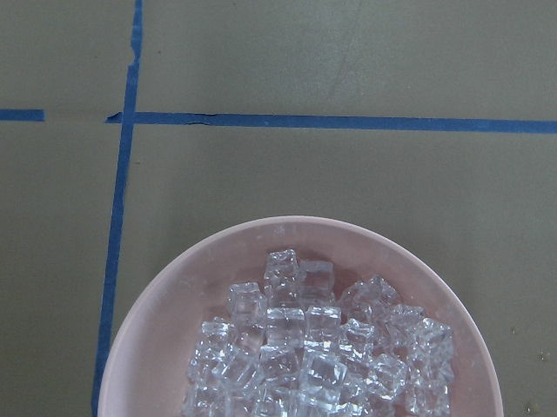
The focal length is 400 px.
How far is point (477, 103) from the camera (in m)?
0.320
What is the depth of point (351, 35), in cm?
33.3
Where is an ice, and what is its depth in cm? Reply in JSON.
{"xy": [322, 319], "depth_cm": 25.9}
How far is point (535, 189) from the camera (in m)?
0.309
